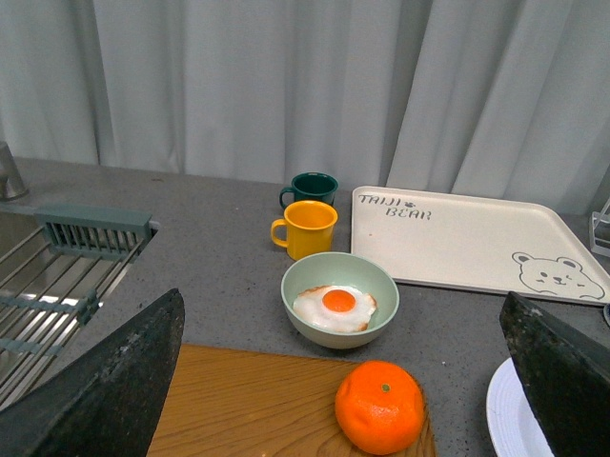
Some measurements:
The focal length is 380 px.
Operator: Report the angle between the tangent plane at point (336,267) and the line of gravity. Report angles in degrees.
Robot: 26
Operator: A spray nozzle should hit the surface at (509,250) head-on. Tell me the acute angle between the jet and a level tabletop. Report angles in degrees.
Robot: 90
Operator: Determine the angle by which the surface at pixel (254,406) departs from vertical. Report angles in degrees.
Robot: 89
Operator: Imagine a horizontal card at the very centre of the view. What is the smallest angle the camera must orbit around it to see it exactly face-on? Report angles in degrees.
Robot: 57
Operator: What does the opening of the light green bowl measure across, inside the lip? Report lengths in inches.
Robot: 5.0
